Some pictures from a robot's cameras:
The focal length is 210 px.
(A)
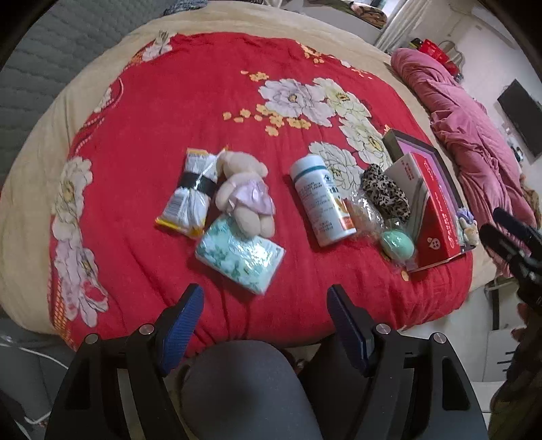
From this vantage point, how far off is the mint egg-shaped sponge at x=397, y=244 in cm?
24.7 centimeters.
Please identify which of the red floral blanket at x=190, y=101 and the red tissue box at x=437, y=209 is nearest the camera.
The red tissue box.
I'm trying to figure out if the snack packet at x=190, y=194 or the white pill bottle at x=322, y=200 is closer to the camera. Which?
The snack packet.
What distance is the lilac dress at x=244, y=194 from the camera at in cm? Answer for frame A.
19.3 centimeters.
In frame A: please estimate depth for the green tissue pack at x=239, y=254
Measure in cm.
19.3 centimeters.
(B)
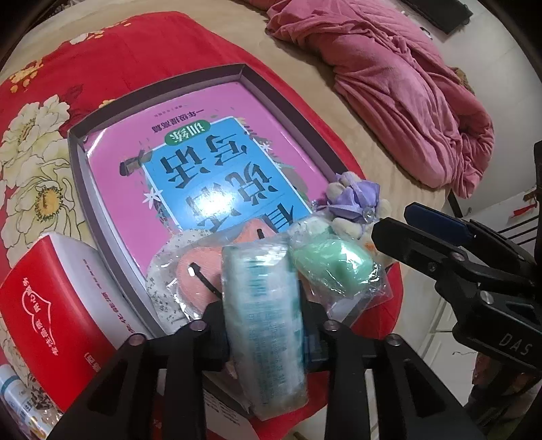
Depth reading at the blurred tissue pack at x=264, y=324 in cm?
6.6 centimeters.
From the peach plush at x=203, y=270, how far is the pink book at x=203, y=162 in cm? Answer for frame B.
10.8 centimeters.
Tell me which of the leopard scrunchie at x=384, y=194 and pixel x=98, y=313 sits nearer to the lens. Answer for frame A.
Pixel x=98, y=313.
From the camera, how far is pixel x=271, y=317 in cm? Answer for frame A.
21.4 centimeters.
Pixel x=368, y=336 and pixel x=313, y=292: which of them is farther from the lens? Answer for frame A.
Pixel x=313, y=292.
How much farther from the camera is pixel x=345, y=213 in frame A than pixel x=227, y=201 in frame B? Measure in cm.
4.9 centimeters.
